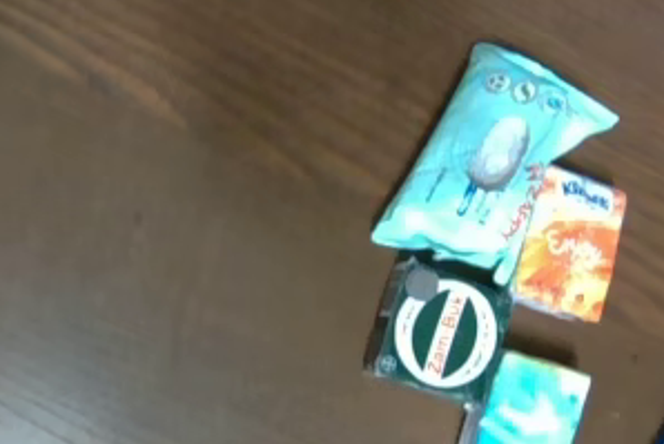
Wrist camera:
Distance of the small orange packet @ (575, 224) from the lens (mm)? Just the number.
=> 380
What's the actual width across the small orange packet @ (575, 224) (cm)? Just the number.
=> 4.9
